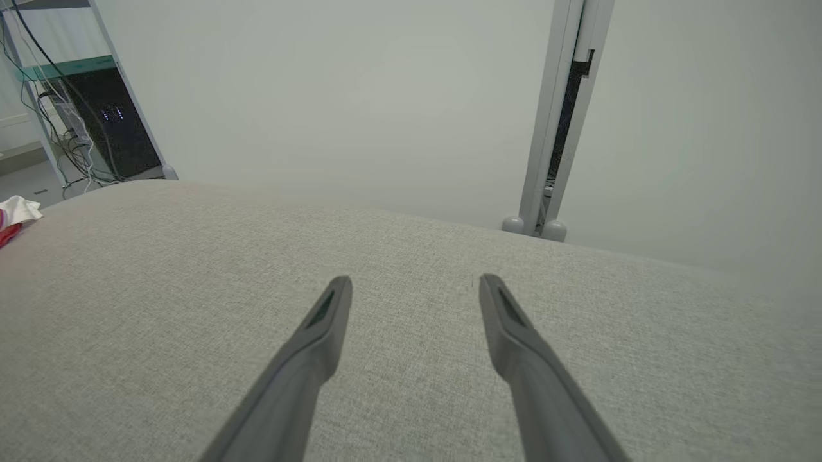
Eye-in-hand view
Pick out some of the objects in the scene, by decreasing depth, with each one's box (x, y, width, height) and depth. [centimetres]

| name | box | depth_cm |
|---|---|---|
| white partition panel | [96, 0, 458, 228] | 53.8 |
| white partition panel | [559, 0, 263, 300] | 42.2 |

